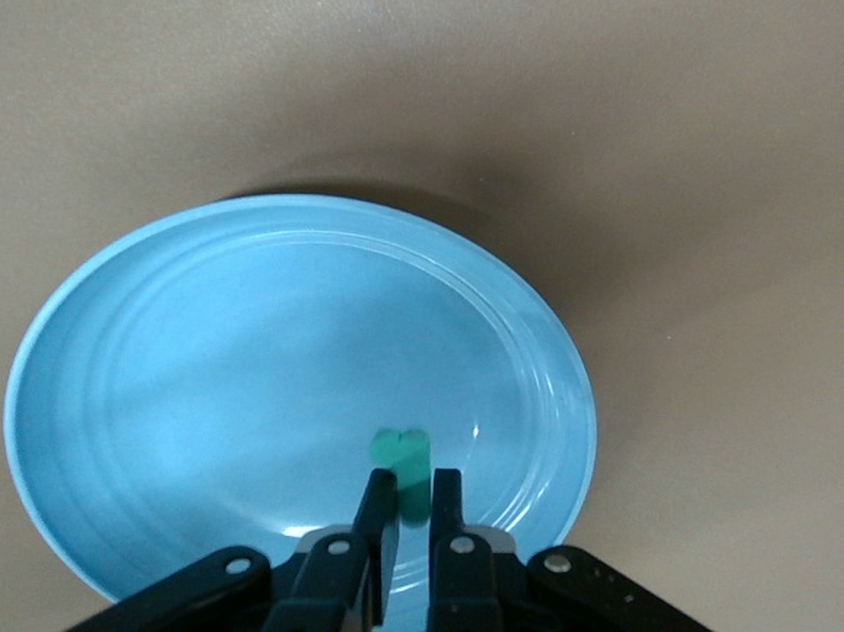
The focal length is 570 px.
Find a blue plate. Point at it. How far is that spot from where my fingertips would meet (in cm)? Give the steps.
Where the fingertips would meet: pixel (414, 501), depth ≈ 16.4 cm
Blue plate: pixel (209, 377), depth ≈ 20.0 cm
Ahead = object depth - fingertip depth = 20.0 - 16.4 = 3.6 cm
Right of the fingertips ≈ -7.5 cm
Down from the fingertips ≈ -3.0 cm
Straight-line distance = sqrt(ahead^2 + right^2 + down^2) = sqrt(3.6^2 + (-7.5)^2 + (-3.0)^2) = 8.8 cm
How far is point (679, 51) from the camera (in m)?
0.177
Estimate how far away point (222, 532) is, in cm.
22.4
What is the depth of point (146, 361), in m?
0.195
